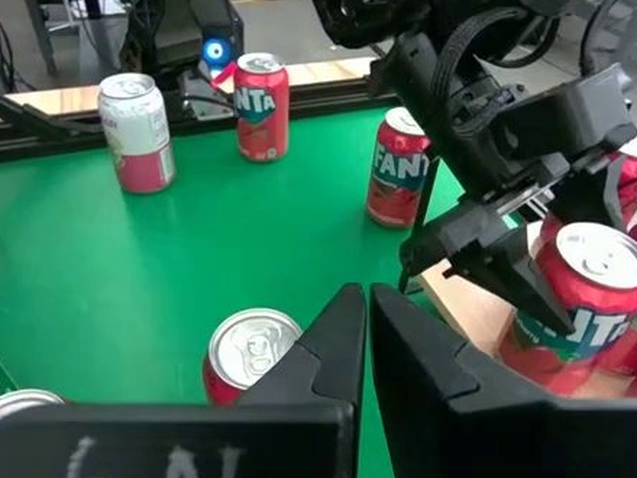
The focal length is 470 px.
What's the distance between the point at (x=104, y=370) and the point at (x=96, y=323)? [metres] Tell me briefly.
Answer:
Somewhere around 0.050 meters.
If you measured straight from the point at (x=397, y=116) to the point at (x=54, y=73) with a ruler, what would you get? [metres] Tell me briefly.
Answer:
Roughly 2.371 meters.
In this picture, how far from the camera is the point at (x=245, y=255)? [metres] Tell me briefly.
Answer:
Close to 0.485 meters.
